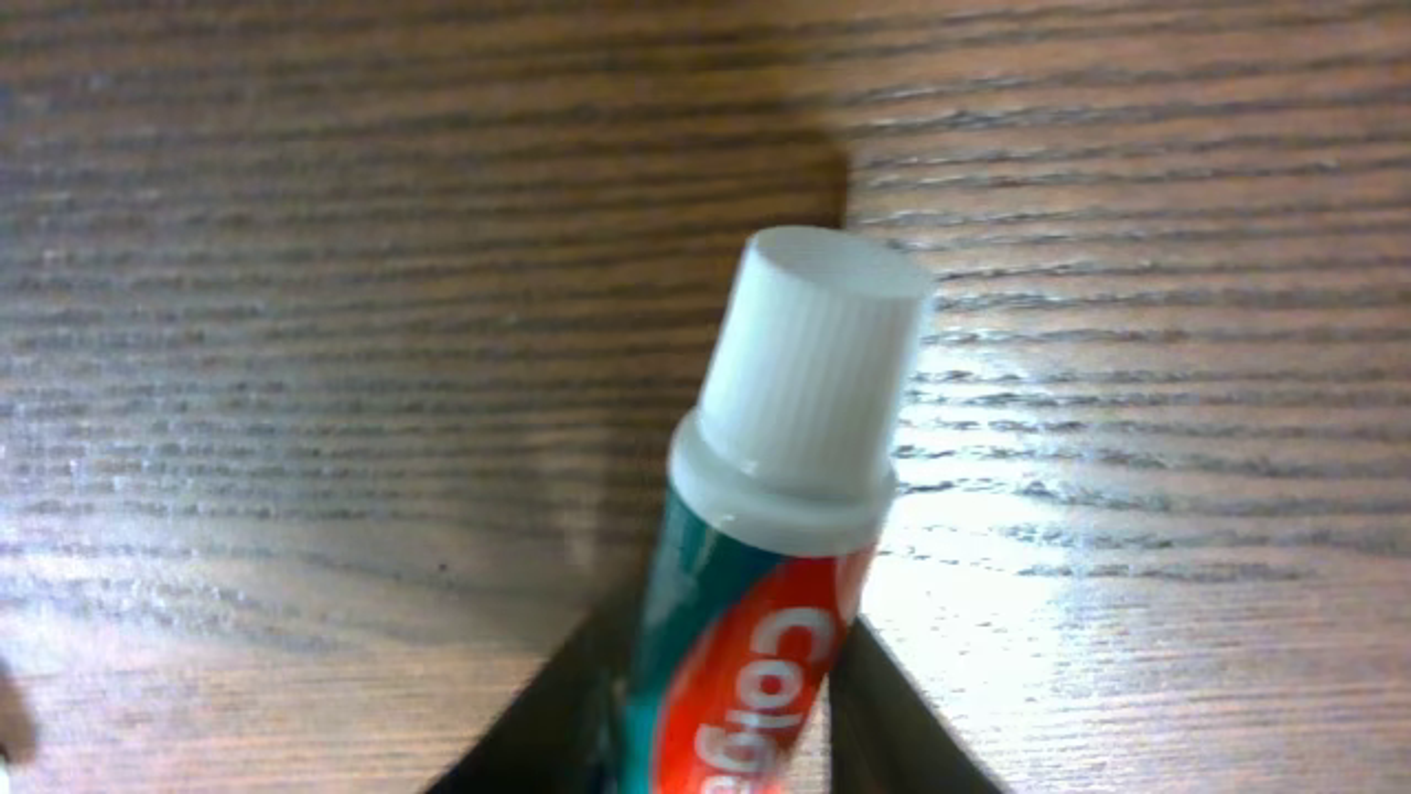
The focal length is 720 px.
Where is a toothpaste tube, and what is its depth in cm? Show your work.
Location: (781, 477)
Edges: (666, 500), (876, 539)
Size in pixels = √((876 − 666)² + (539 − 500)²) = 214 px
Actual size ≈ 2.0 cm
Depth = focal length × actual size / size in pixels = 720 × 2.0 / 214 = 6.7 cm
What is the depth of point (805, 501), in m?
0.065
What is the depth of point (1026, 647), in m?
0.097
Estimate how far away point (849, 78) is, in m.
0.063
